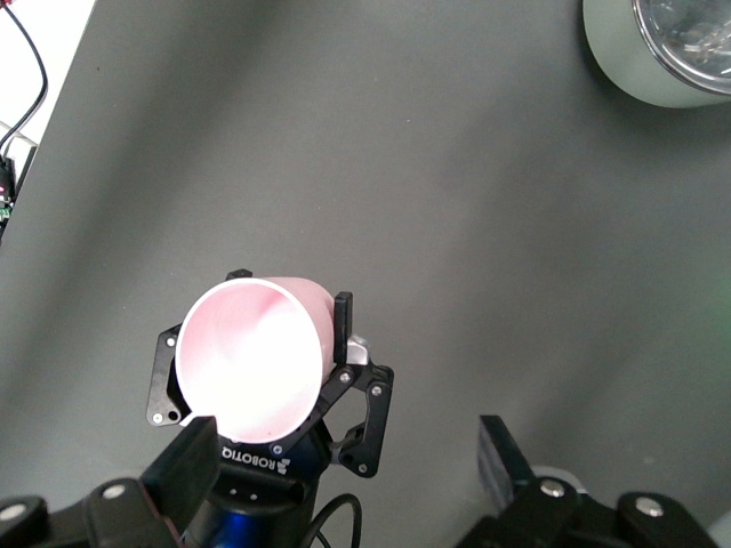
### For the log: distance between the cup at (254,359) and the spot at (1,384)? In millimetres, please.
approximately 750 millimeters

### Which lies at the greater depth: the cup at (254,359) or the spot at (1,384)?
the spot at (1,384)

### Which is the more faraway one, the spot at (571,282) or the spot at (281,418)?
the spot at (571,282)

